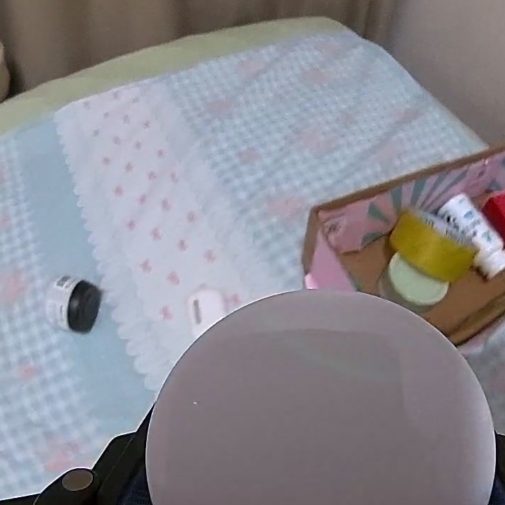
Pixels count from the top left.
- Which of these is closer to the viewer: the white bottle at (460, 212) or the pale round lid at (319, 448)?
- the pale round lid
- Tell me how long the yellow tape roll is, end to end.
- approximately 9.2 cm
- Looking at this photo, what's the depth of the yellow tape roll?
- approximately 43.2 cm
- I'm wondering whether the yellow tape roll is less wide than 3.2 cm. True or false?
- false
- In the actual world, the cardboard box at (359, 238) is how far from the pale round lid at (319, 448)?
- approximately 40.4 cm
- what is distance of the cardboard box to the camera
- approximately 47.2 cm
